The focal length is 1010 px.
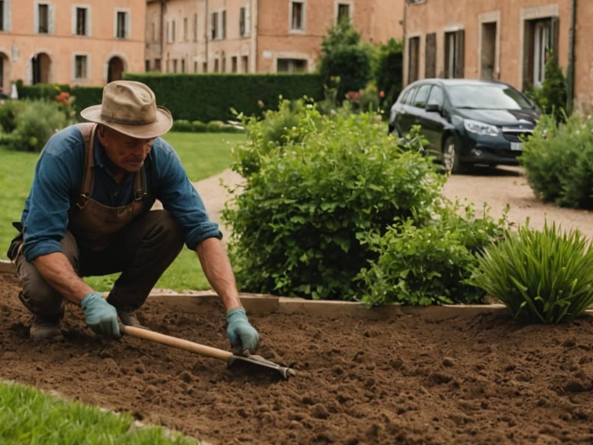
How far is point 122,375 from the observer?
14.8ft

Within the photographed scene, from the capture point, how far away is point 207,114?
3911 centimetres

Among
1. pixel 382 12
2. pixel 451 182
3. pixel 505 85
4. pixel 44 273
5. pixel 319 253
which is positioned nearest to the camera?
pixel 44 273

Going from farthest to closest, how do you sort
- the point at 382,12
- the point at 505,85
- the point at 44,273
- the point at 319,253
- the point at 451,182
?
the point at 382,12 > the point at 505,85 > the point at 451,182 > the point at 319,253 > the point at 44,273

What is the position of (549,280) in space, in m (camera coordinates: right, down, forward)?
(1.27, 0.29, 5.13)

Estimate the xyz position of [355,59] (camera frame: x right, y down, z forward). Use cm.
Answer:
(219, -609, 3768)

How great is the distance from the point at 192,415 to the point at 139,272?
1.63 m

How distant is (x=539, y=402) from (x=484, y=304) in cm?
182

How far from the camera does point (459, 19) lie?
28.5m

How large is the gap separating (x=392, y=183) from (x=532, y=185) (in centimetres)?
724

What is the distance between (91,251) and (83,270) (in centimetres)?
14

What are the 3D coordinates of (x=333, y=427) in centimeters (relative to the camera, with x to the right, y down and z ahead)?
(14, 76, 377)

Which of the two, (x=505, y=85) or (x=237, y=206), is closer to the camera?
(x=237, y=206)

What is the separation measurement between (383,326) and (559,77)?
1822 centimetres

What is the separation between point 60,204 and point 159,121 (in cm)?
62

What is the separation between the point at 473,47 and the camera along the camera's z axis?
2777 centimetres

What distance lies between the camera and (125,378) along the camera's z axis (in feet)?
14.5

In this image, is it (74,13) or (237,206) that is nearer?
(237,206)

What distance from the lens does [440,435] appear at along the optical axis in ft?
12.0

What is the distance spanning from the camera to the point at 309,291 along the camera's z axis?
6.13 metres

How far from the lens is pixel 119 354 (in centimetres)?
484

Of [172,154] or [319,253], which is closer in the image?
[172,154]

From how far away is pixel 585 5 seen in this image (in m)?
21.8
